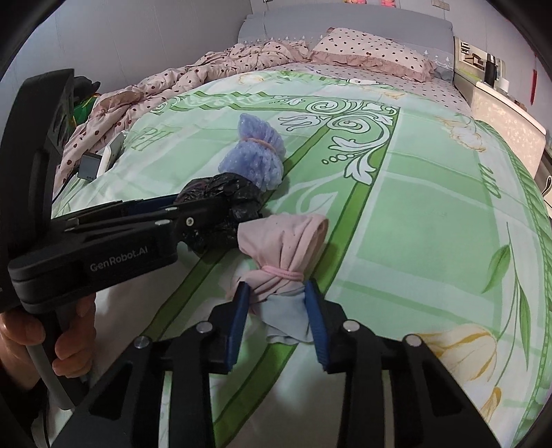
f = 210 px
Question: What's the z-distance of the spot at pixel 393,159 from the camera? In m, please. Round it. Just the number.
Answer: 0.19

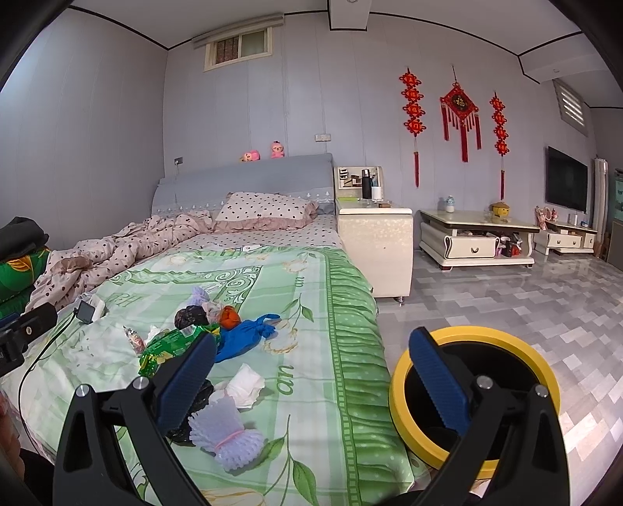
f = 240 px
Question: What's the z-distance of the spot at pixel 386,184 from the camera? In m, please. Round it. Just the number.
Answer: 2.34

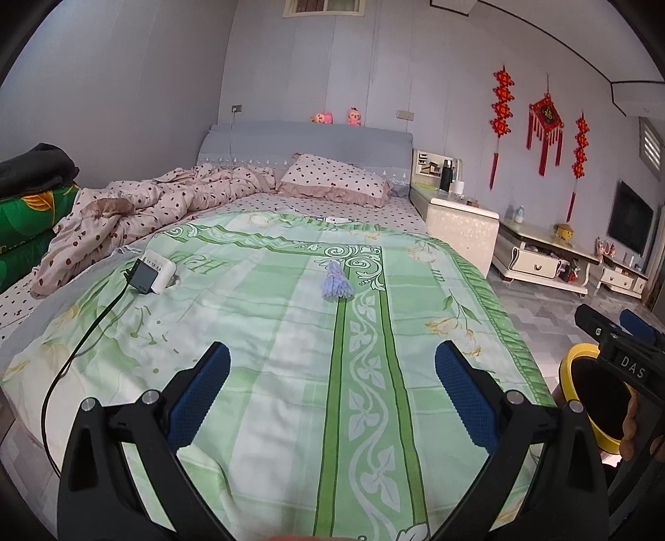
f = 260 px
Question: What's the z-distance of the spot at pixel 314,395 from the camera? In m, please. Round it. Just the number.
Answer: 0.29

